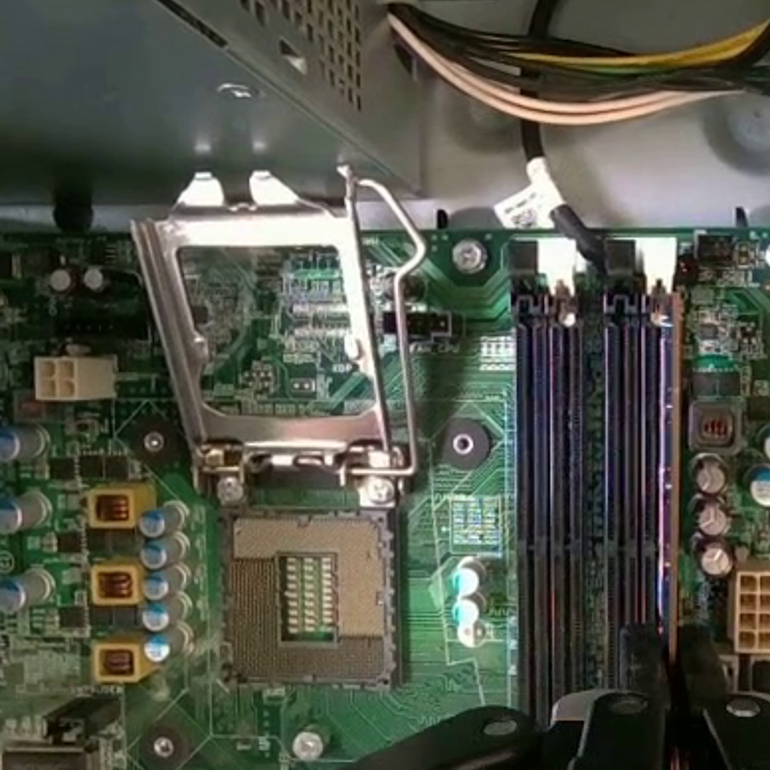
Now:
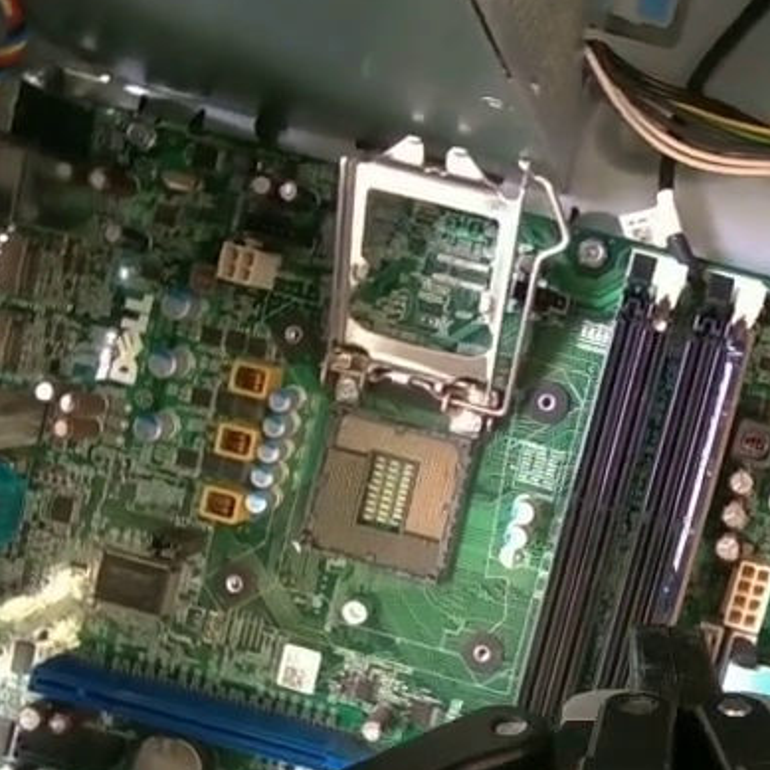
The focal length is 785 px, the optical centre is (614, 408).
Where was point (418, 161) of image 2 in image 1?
[219, 200]
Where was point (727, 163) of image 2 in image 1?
[600, 110]
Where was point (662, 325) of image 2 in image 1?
[570, 319]
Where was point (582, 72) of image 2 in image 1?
[397, 49]
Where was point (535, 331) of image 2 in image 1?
[428, 365]
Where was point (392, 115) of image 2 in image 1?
[164, 152]
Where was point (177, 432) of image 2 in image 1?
[51, 590]
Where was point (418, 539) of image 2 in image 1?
[358, 641]
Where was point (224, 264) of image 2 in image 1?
[42, 383]
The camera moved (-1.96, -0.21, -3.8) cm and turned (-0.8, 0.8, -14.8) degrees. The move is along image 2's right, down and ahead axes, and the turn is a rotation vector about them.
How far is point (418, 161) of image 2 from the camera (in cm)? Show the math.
Same point in image 1: (219, 200)
Lens distortion: small
Without the rotation = (219, 200) rotated by (0.8, -0.8, 14.8) degrees = (272, 90)
Shift in x = 272 - 418 = -146 px
Pixels from centre = 272 - 614 = -342 px
Depth = (focal length × move right - pixels from centre × move ahead) / shift = (785 × (-1.96) - (-342) × (-3.8)) / (-146) = (-1538.6 - 1299.6) / (-146) = -2838.2 / (-146) = 19.4 cm
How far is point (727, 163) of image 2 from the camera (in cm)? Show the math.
Same point in image 1: (600, 110)
Lens distortion: small
Without the rotation = (600, 110) rotated by (0.8, -0.8, 14.8) degrees = (667, 103)
Shift in x = 667 - 727 = -60 px
Pixels from centre = 667 - 614 = 53 px
Depth = (focal length × move right - pixels from centre × move ahead) / shift = (785 × (-1.96) - 53 × (-3.8)) / (-60) = (-1538.6 - (-201.4)) / (-60) = -1337.2 / (-60) = 22.3 cm
